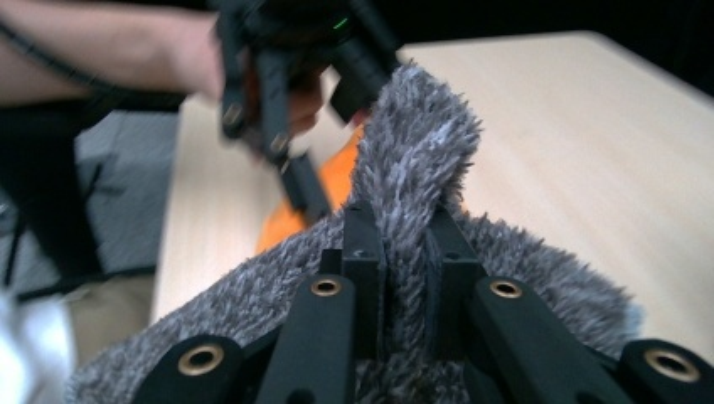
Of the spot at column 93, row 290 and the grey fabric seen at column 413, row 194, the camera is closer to the grey fabric seen at column 413, row 194.
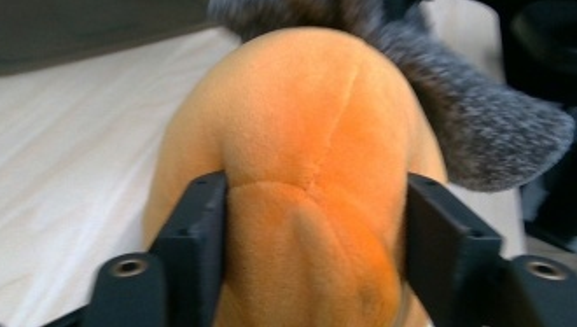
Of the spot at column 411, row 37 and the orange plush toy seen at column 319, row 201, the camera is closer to the orange plush toy seen at column 319, row 201.
